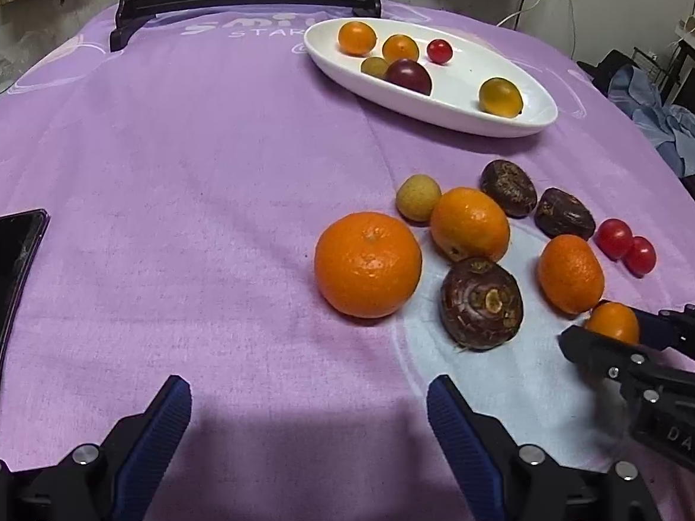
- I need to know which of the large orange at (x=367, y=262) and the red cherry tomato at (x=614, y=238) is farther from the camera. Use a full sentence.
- Of the large orange at (x=367, y=262) and the red cherry tomato at (x=614, y=238), the more distant from the viewpoint is the red cherry tomato.
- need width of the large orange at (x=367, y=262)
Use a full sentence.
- The physical width of the large orange at (x=367, y=262) comes out to 4.4 cm.
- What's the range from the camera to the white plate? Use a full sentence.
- The camera is separated from the white plate by 21.3 cm.
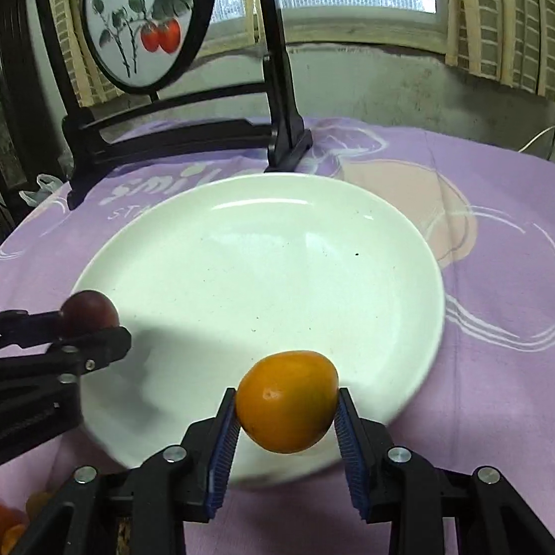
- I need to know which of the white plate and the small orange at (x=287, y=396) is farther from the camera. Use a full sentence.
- Of the white plate and the small orange at (x=287, y=396), the more distant from the viewpoint is the white plate.
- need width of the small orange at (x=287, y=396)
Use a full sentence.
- The physical width of the small orange at (x=287, y=396) comes out to 3.6 cm.
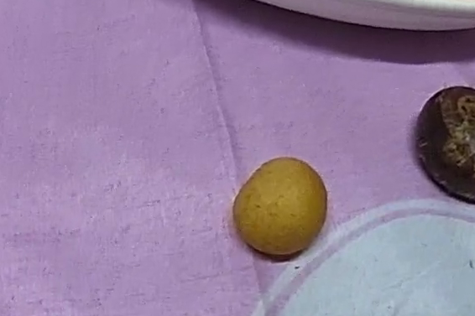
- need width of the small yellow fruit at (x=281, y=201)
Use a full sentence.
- The physical width of the small yellow fruit at (x=281, y=201) comes out to 2.4 cm.
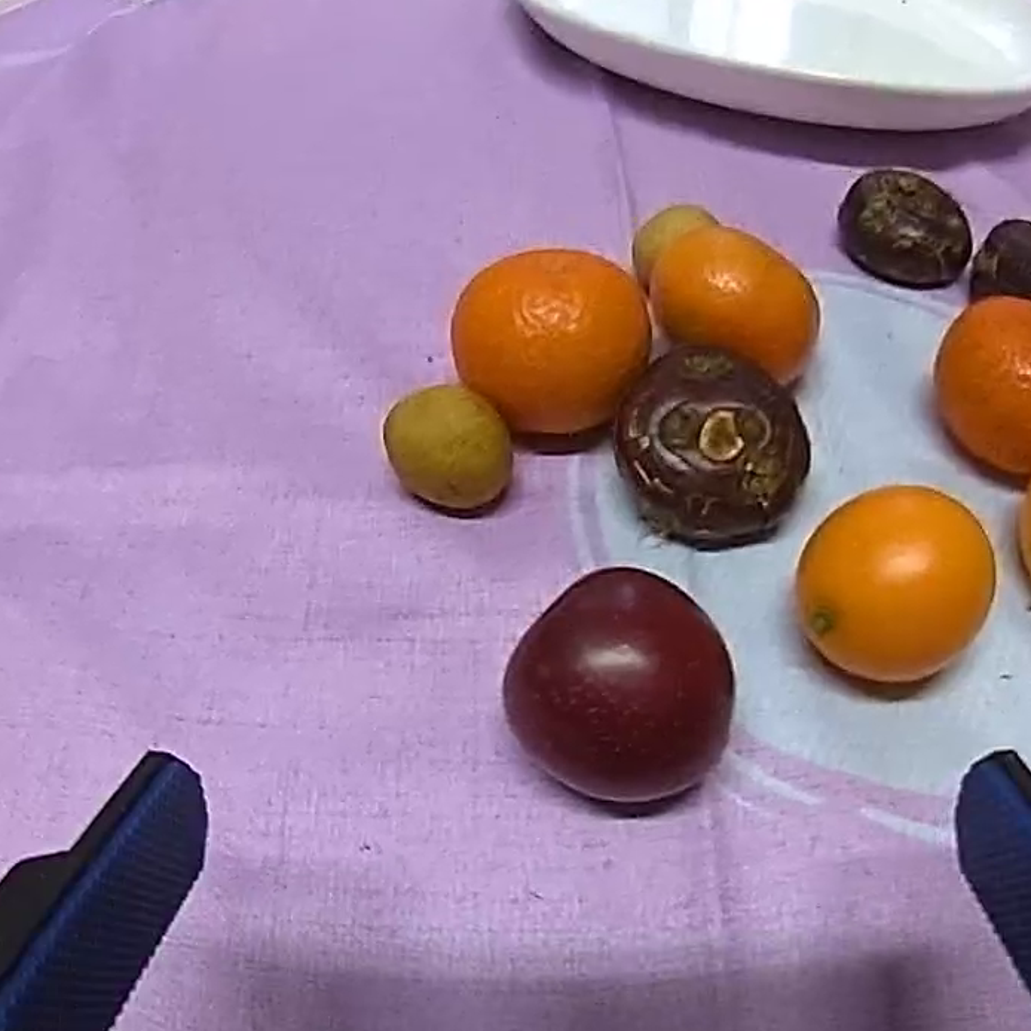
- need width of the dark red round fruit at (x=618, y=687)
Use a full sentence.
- The physical width of the dark red round fruit at (x=618, y=687) comes out to 3.8 cm.
